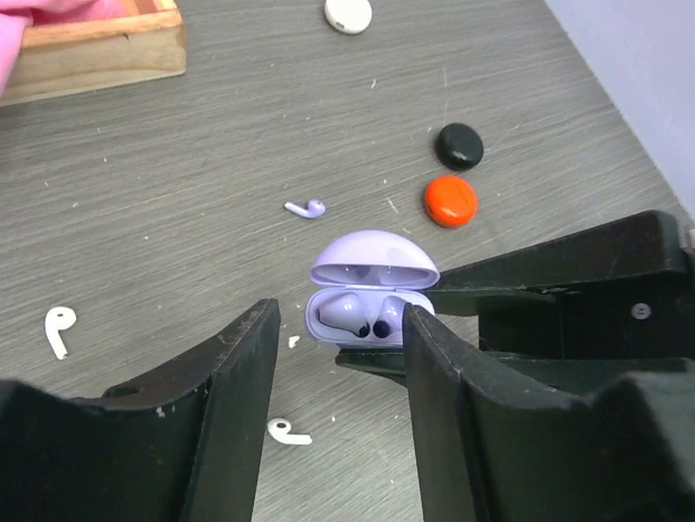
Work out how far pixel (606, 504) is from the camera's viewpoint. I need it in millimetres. Roughly 42 millimetres
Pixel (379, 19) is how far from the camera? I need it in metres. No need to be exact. Roughly 0.48 metres
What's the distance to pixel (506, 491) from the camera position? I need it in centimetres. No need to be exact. Roughly 6 centimetres
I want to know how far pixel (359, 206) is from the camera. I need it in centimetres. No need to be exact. Roughly 39 centimetres
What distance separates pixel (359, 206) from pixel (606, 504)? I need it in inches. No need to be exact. Roughly 14 inches
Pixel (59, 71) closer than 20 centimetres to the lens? No
